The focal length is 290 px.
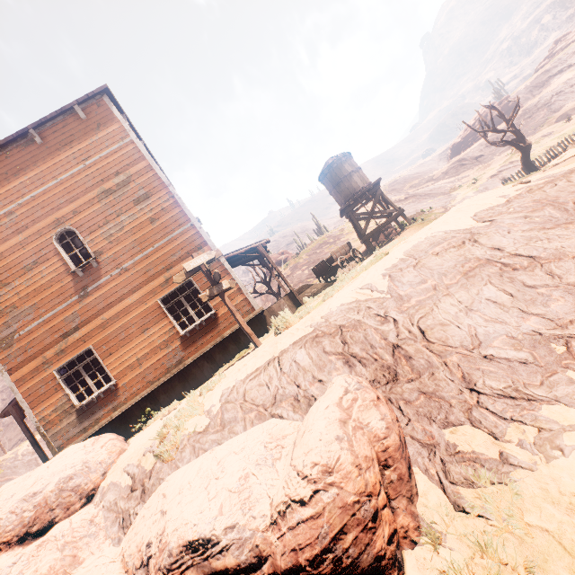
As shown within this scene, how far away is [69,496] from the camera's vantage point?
488 centimetres

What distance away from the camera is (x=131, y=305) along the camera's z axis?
10.0 m

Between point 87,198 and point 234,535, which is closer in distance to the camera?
point 234,535

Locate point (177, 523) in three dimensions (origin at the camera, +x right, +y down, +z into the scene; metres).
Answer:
(-1.26, 2.69, 3.28)

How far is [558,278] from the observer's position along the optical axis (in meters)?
4.05

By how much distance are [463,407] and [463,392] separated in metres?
0.20

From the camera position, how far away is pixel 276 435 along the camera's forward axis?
13.4ft

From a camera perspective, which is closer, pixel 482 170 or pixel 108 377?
pixel 108 377

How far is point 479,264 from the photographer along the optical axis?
470cm

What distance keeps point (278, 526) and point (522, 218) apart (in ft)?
19.0

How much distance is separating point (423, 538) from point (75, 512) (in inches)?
216

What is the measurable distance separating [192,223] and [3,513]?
850cm

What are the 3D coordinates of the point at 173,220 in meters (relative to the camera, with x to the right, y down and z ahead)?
(-4.16, -2.45, 10.52)

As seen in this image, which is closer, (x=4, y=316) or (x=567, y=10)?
(x=4, y=316)

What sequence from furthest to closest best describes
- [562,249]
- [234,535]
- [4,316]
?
[4,316] → [562,249] → [234,535]

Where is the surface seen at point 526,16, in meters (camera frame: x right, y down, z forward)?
(65.96, -74.90, 79.50)

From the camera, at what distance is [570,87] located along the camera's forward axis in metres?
45.8

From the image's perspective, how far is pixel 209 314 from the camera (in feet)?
33.1

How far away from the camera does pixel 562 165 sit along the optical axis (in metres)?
10.5

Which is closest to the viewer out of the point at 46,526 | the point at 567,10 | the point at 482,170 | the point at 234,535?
the point at 234,535

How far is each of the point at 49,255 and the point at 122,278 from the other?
2.60m

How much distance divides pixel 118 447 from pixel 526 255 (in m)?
8.41

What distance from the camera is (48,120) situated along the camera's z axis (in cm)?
1048
